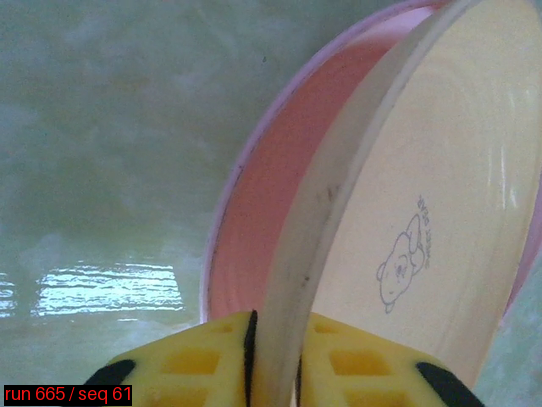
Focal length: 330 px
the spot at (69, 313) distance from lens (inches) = 4.4
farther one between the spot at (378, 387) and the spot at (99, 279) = spot at (99, 279)
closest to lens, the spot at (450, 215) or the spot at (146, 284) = spot at (146, 284)
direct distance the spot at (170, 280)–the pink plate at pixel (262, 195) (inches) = 1.9
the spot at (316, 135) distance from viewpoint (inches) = 4.9
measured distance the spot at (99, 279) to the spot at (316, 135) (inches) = 3.7
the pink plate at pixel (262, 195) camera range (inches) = 5.0
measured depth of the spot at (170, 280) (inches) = 4.9
